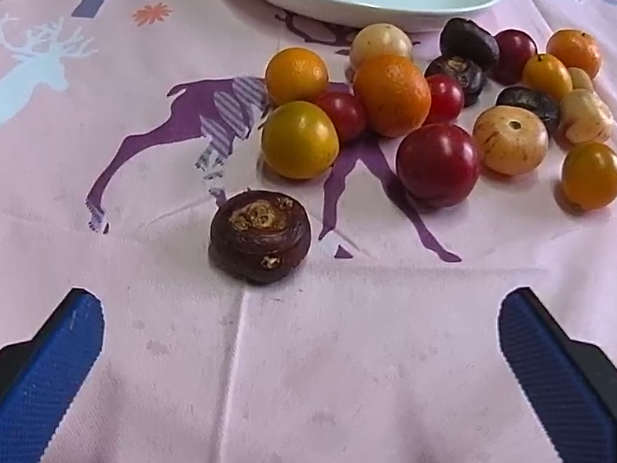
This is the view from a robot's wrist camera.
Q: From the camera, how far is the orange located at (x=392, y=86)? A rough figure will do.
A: The estimated depth of the orange located at (x=392, y=86) from the camera is 25 cm.
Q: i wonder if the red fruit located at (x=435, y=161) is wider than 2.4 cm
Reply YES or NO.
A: YES
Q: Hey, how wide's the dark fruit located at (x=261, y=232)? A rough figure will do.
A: The width of the dark fruit located at (x=261, y=232) is 4 cm.
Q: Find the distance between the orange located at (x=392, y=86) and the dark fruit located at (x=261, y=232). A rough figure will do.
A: The straight-line distance between the orange located at (x=392, y=86) and the dark fruit located at (x=261, y=232) is 11 cm.
